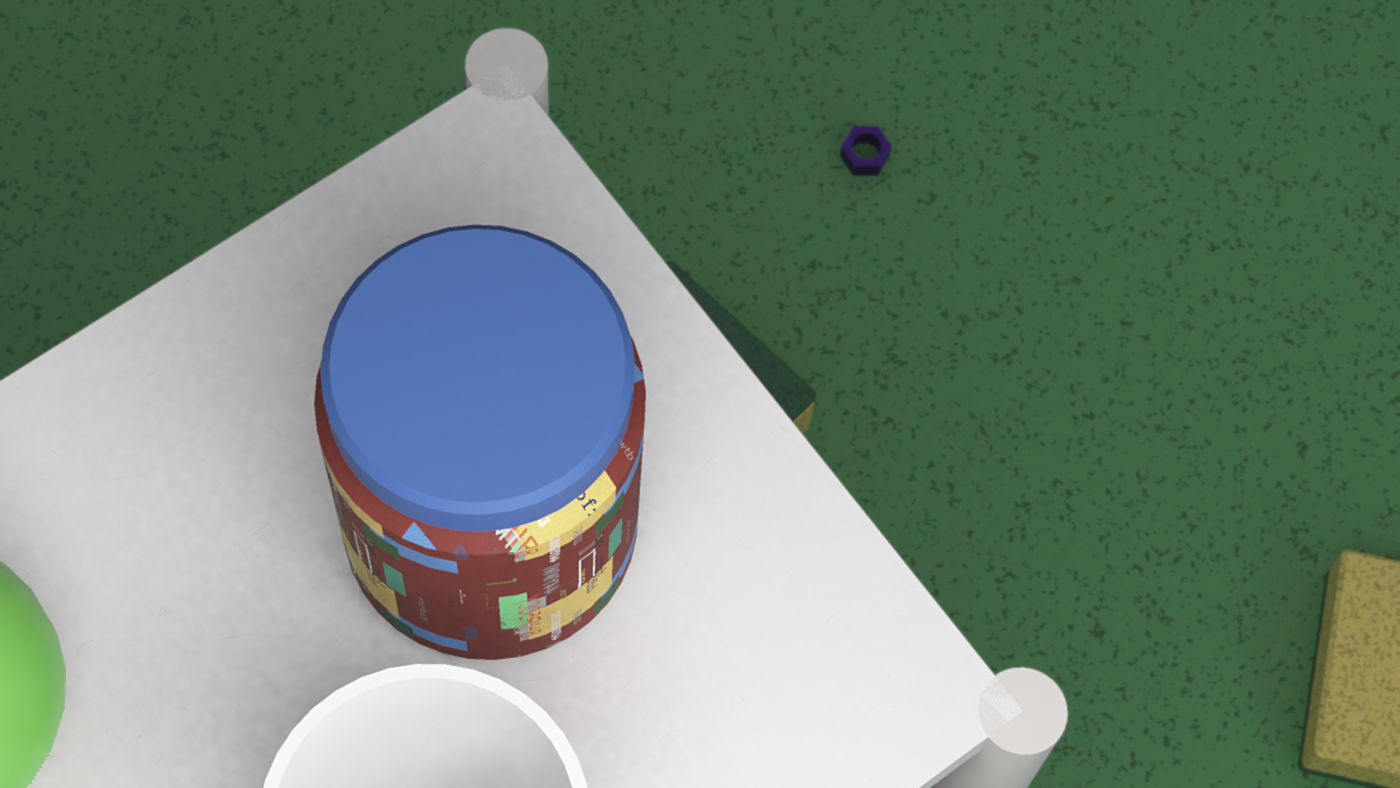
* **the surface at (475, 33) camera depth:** 122.8 centimeters
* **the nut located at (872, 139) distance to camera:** 121.1 centimeters
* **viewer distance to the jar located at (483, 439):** 57.8 centimeters
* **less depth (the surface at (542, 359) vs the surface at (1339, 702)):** The surface at (542, 359)
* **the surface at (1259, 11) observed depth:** 124.9 centimeters
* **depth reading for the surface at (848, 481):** 115.8 centimeters
